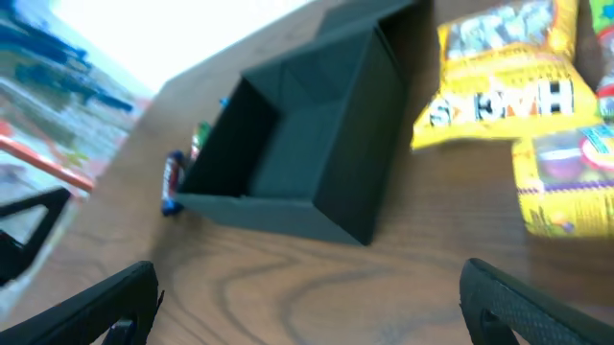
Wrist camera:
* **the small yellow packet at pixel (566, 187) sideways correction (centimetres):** 12.3 right
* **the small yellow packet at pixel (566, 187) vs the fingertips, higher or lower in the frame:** higher
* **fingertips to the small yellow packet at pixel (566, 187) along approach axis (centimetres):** 5.8
